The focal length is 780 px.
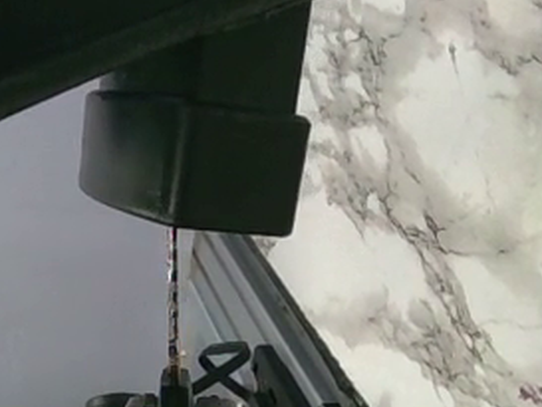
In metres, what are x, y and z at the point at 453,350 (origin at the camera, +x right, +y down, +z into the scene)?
(0.073, 0.059, 0.310)

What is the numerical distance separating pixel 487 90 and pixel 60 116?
38.5 cm

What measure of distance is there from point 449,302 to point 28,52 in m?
0.257

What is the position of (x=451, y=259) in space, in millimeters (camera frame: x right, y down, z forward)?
(72, 23, 315)

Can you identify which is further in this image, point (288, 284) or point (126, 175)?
point (288, 284)

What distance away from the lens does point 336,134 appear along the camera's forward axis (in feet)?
1.381

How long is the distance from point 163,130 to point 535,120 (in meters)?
0.199

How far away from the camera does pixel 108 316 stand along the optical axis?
67.9 centimetres

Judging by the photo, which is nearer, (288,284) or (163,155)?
(163,155)

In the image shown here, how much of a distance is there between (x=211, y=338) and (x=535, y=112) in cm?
40.1

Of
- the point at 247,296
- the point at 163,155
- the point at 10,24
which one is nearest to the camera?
the point at 10,24

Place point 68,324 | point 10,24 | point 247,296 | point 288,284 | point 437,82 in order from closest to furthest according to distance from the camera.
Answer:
point 10,24
point 437,82
point 288,284
point 247,296
point 68,324

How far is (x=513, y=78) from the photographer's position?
28.5 centimetres

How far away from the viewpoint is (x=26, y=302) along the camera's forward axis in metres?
0.647

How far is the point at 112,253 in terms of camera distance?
657 millimetres

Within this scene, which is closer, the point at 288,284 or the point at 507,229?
the point at 507,229

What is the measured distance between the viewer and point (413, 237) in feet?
1.124

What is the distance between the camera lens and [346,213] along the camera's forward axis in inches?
16.00

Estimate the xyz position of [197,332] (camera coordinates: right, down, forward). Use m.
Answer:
(-0.064, 0.112, 0.664)

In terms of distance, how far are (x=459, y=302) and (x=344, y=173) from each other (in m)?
0.122

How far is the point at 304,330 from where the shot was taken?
0.453 meters

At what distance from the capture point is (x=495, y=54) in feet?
0.970

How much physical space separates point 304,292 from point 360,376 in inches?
3.25
